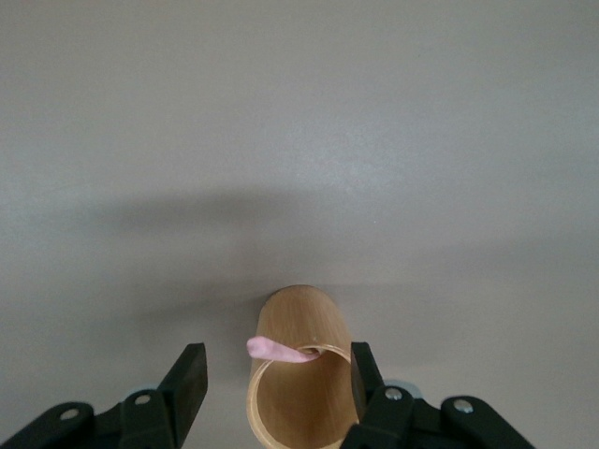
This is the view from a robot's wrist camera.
| the pink chopstick @ [272, 350] observed depth (cm) | 23.5 |
| point-to-point distance the pink chopstick @ [272, 350]–pixel [579, 412] (cm) | 36.6 |
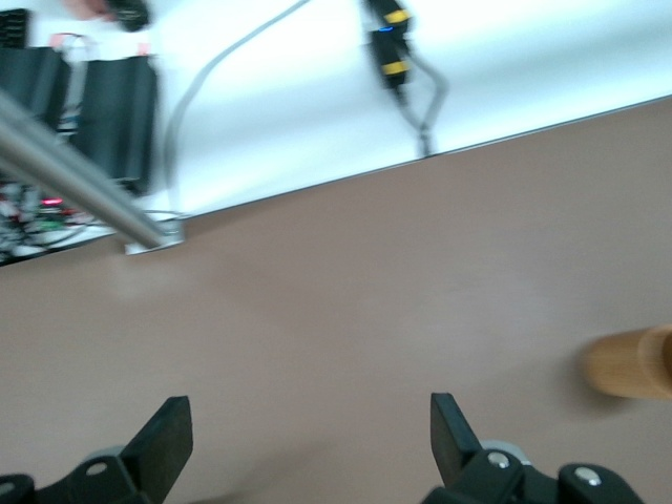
| the orange-brown cup @ [636, 361] observed depth (cm) | 44.5 |
| point-to-point distance pixel [393, 154]–pixel [418, 171] (cm) | 5.0 |
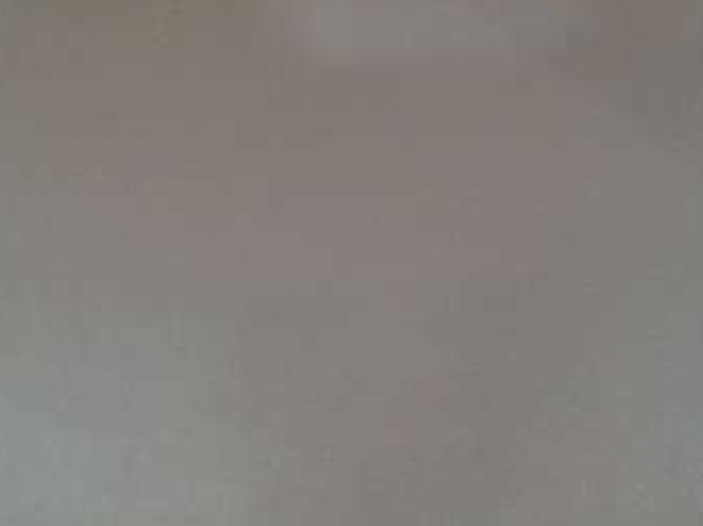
| pixel [171, 510] observed depth (cm) | 42.1 |
| point-to-point distance pixel [631, 388]–pixel [171, 510] (cm) | 24.9 |
